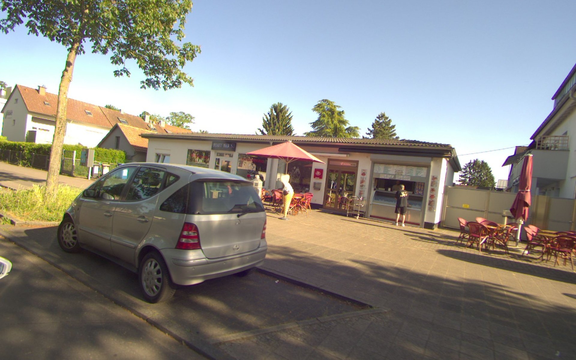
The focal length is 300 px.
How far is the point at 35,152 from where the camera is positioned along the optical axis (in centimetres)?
2282

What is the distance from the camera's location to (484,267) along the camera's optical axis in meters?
6.73

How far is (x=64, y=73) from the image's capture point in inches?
301

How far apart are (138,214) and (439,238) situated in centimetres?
989

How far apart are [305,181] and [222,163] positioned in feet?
18.5

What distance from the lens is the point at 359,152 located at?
46.1 feet

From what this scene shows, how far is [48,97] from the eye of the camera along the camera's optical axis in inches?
1584

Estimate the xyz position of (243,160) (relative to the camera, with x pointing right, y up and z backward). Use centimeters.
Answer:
(-283, 163, -1829)

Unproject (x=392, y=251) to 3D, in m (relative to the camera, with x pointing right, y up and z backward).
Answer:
(2.52, -1.50, -7.23)

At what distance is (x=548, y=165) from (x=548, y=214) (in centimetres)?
353

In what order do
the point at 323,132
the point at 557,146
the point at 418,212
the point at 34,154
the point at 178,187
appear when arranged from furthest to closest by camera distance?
1. the point at 323,132
2. the point at 34,154
3. the point at 557,146
4. the point at 418,212
5. the point at 178,187

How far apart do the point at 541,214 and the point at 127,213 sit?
15.3m

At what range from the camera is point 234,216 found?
3704 mm

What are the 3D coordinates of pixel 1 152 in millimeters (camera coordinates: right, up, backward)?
(-25819, 3089, -26507)

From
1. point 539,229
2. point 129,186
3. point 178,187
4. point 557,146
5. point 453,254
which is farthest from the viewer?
point 557,146

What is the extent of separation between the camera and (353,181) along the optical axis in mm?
14589

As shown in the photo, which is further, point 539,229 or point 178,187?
point 539,229

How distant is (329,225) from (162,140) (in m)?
16.9

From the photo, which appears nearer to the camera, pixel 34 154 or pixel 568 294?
pixel 568 294

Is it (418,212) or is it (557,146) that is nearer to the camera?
(418,212)

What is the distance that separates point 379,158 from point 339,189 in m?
2.52

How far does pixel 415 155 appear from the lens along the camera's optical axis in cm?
1268

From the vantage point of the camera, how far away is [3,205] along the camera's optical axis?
7209 mm
